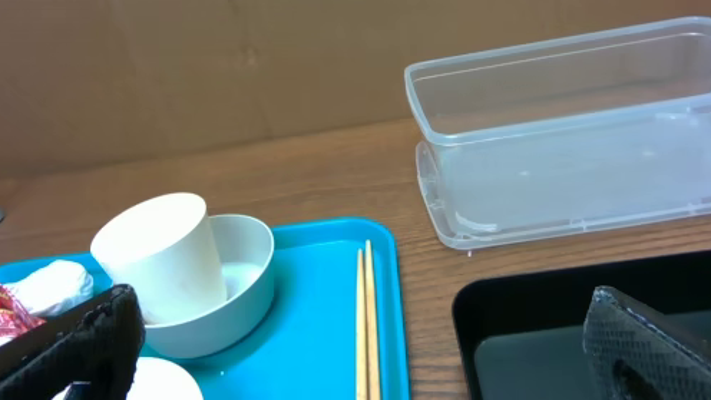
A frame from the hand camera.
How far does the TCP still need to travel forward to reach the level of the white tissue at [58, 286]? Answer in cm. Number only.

21.8

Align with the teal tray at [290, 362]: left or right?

left

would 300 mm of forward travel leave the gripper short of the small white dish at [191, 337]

No.

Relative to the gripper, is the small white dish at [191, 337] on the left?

Yes.

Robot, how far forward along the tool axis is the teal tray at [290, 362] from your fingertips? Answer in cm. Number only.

14.9

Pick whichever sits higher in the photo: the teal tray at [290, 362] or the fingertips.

The fingertips.

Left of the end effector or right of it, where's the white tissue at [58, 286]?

left

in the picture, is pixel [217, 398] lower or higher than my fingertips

Lower.

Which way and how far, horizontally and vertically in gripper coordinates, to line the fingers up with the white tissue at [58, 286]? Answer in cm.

left 24.8, down 19.3

